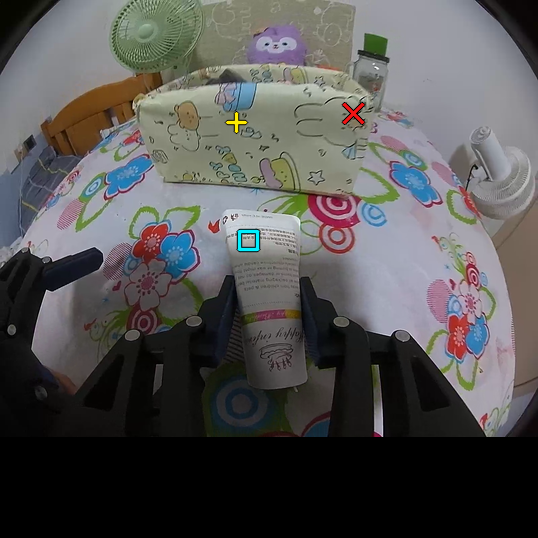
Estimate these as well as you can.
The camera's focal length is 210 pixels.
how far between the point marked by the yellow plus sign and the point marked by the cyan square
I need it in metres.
0.085 metres
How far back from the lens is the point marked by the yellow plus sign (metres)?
0.133 metres
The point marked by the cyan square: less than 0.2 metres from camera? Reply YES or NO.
YES
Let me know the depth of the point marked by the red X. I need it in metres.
0.115 metres
